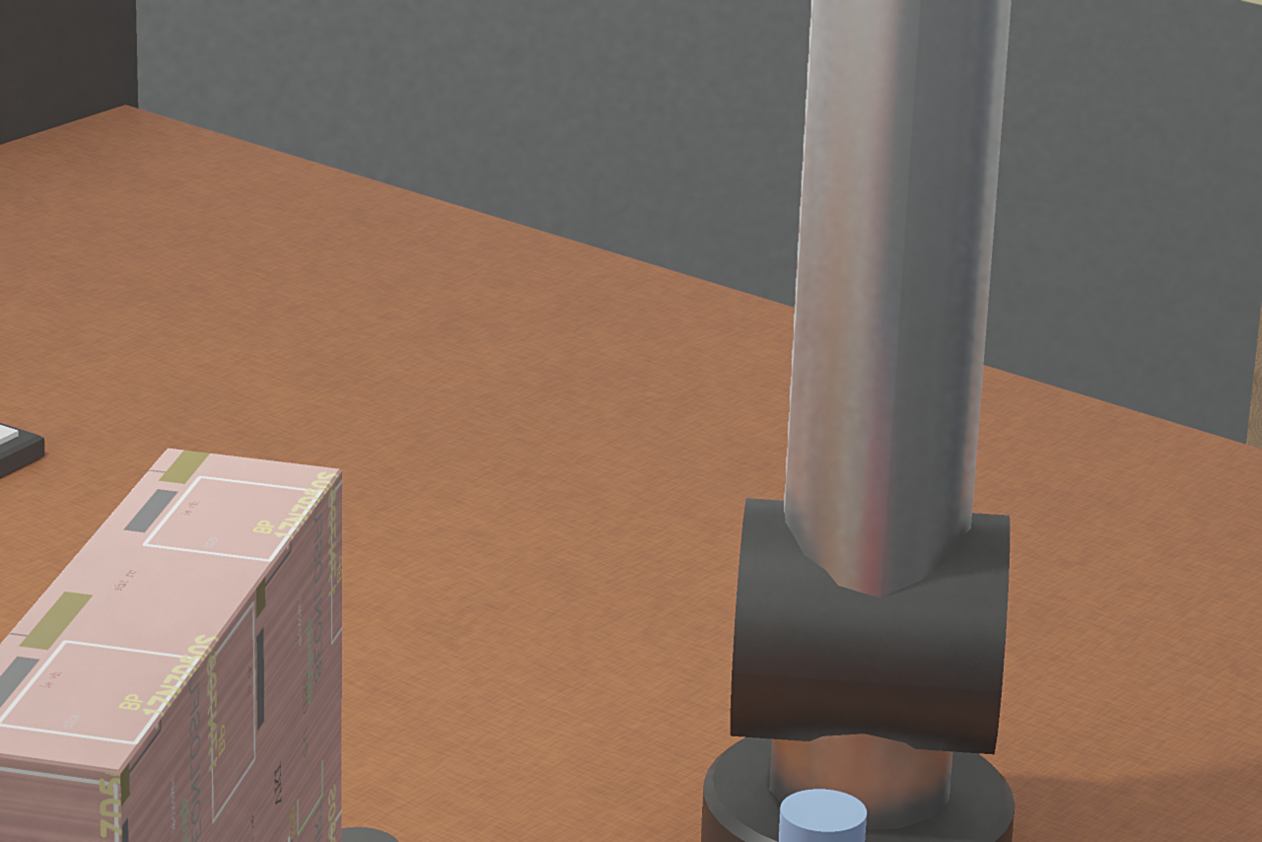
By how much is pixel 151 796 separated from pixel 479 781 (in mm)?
632

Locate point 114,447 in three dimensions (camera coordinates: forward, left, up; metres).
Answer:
(1.908, 0.271, -0.014)

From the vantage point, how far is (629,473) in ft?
6.229

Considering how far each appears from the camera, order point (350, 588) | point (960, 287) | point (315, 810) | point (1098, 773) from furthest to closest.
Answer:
point (350, 588)
point (1098, 773)
point (960, 287)
point (315, 810)

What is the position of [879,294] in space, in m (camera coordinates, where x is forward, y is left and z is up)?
(1.402, -0.096, 0.049)

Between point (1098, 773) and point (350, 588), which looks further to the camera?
point (350, 588)

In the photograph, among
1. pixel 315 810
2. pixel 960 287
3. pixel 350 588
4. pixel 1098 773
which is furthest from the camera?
pixel 350 588

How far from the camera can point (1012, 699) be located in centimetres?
167.7

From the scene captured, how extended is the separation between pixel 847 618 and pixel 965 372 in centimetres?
11.0

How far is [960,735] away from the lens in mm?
1464

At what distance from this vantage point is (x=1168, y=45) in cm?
582.9

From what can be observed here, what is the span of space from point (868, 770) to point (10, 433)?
0.594m

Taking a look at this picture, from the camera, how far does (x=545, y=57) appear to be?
566.2cm

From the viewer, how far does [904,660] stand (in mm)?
1447

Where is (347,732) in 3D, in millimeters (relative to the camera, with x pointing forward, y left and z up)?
(1627, 127, -139)

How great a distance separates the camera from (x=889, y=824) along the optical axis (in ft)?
4.890

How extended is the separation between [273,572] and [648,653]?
66.8 cm

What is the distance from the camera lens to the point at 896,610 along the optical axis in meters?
1.447

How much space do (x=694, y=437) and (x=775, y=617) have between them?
50.3 cm

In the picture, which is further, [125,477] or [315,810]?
[125,477]

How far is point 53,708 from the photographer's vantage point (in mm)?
965

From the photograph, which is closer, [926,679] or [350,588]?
[926,679]

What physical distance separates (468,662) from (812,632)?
289mm
